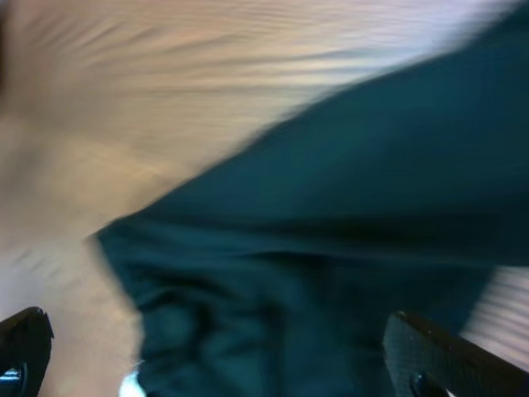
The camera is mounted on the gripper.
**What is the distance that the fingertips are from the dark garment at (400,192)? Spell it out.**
Nineteen centimetres

